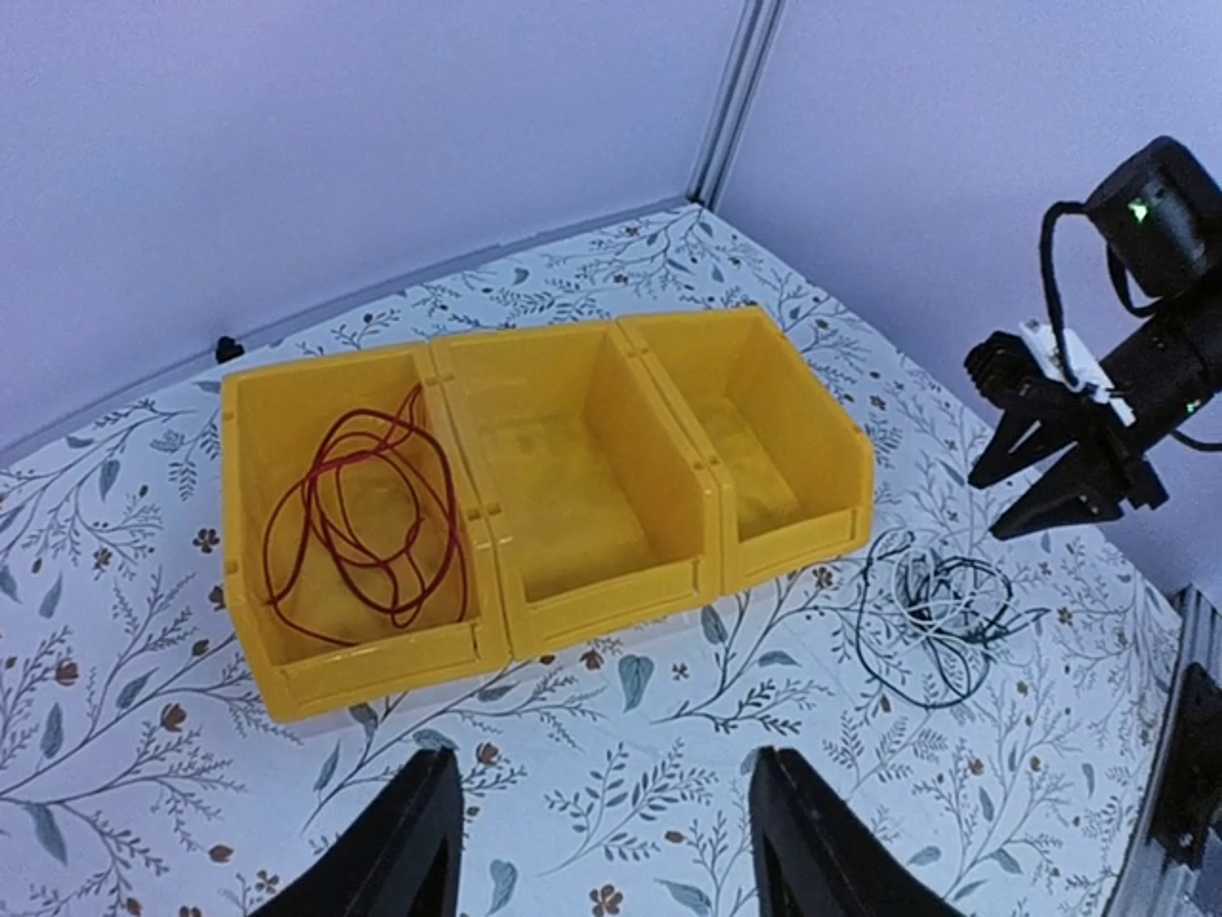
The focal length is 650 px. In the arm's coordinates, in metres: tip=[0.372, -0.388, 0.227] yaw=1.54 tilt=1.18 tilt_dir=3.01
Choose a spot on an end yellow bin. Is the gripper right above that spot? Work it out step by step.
End yellow bin: pixel (791, 459)
Where the gripper would land: (498, 871)
Offset right in the image ≈ 0.177 m
Offset up in the image ≈ 0.264 m
Image right, in the arm's axes = (cos(yaw), sin(yaw)) = (cos(1.54), sin(1.54)) = (0.031, 1.000)
Image up, in the arm's axes = (-sin(yaw), cos(yaw)) = (-1.000, 0.031)
Move = offset right × image right + offset up × image up = 0.177 × (0.031, 1.000) + 0.264 × (-1.000, 0.031) = (-0.259, 0.185) m
Target = tip + move = (0.372, -0.388) + (-0.259, 0.185) = (0.113, -0.203) m
Length of the move = √((-0.259)² + 0.185²) = 0.318 m
Lined up (within 0.02 m)? 0.318 ≥ 0.02, so no
